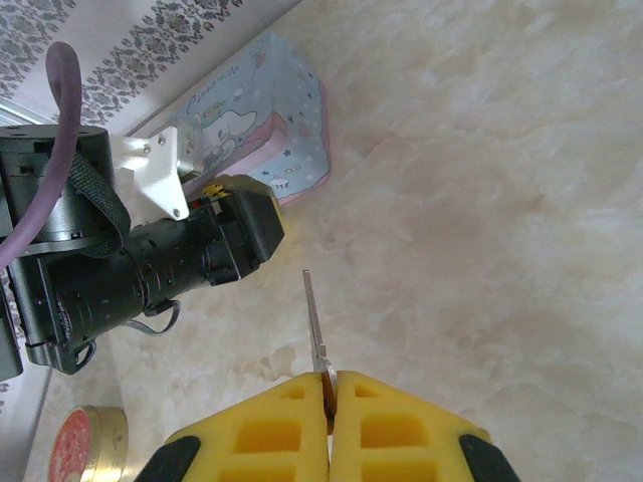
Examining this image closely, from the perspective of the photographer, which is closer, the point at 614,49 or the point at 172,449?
the point at 172,449

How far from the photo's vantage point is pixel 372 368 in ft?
0.874

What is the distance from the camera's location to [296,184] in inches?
13.11

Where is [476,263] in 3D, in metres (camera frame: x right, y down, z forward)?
(0.095, 0.011, 0.243)

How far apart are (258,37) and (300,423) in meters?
0.550

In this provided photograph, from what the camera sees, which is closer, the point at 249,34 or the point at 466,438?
the point at 466,438

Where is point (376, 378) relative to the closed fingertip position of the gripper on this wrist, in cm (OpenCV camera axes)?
(3.6, 5.3, 16.8)

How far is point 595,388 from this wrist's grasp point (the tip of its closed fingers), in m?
0.163

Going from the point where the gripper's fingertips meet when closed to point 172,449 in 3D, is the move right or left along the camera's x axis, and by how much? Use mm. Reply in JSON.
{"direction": "left", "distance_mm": 24}

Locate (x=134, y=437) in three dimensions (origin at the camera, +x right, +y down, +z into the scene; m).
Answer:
(-0.203, 0.208, 0.423)

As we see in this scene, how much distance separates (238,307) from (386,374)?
171mm

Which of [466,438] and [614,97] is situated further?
[614,97]

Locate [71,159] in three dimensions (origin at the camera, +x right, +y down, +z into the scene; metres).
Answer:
(-0.113, -0.039, 0.177)

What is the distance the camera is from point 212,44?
0.560 metres

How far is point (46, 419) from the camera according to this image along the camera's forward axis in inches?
23.09

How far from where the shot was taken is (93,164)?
0.199 m

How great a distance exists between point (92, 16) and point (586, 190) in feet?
2.031

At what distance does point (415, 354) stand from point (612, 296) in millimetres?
111

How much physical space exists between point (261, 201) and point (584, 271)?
221 mm

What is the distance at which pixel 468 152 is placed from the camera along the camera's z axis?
0.883 ft

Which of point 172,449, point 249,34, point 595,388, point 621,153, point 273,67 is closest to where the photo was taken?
point 172,449

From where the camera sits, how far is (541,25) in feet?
0.863

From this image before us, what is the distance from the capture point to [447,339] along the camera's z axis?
24.0 centimetres

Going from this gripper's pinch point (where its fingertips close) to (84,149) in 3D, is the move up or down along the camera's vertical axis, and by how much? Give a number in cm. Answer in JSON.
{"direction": "up", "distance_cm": 8.3}

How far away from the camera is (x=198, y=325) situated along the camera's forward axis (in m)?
0.409

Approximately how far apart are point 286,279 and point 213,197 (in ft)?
0.306

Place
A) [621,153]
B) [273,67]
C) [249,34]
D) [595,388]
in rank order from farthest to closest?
[249,34], [273,67], [621,153], [595,388]
